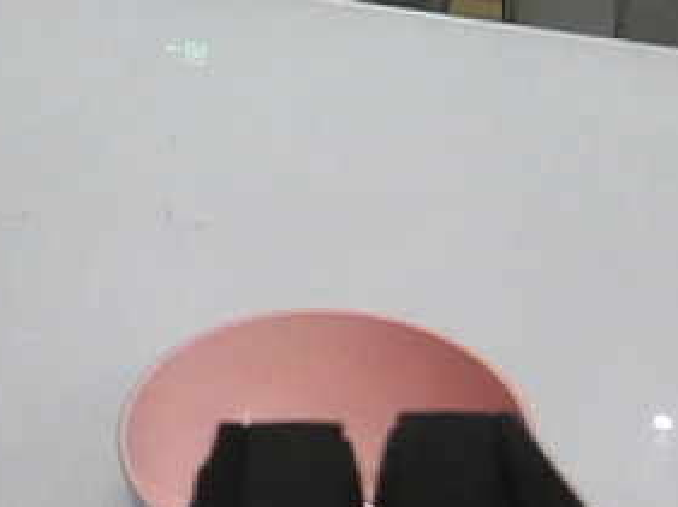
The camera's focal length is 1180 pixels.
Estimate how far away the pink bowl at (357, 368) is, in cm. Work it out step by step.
Actual span: about 13.2 cm
Opposite edges: (121, 448), (495, 370)
Span in the image = sqrt((495 - 121)^2 + (448 - 370)^2) = 382 px
Distance = focal length * actual span / span in the image = 1180 * 13.2 / 382 = 40.8 cm
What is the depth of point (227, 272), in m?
0.581
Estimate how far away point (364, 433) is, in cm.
44.3
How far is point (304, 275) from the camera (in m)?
0.584
